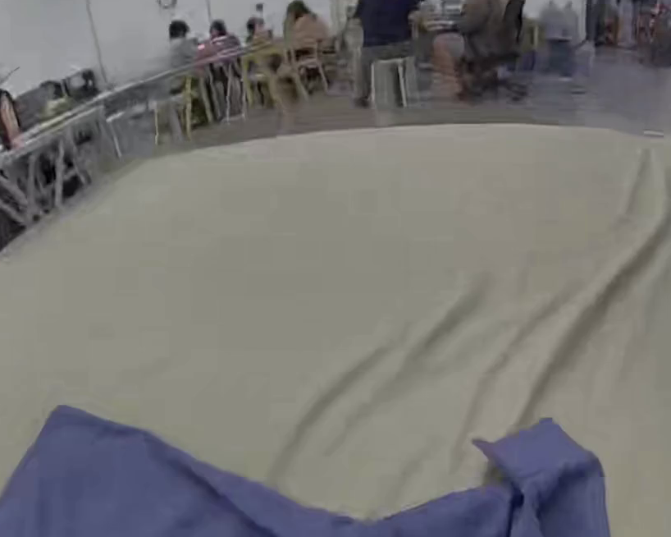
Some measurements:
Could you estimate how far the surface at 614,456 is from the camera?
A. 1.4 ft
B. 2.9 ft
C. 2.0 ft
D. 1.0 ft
D.
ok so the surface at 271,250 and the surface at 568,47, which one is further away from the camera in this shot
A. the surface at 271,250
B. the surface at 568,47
B.
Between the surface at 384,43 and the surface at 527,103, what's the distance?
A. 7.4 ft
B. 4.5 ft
B.
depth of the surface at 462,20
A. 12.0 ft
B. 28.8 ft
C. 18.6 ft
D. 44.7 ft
A.
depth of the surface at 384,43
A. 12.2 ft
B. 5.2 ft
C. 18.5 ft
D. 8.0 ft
A.
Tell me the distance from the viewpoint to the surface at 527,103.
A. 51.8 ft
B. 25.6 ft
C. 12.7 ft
C.
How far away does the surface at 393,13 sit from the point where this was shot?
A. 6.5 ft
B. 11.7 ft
B.
